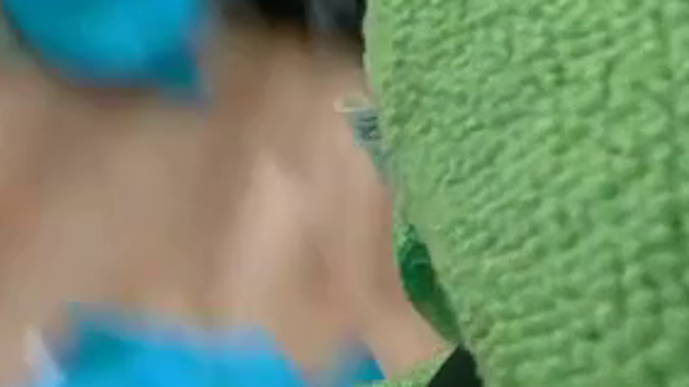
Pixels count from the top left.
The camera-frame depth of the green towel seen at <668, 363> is 2.1 inches.
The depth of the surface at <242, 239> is 23.0 inches.
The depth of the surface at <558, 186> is 2.5 inches.
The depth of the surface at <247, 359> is 19.4 inches.
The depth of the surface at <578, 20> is 2.6 inches.
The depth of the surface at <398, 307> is 23.1 inches.
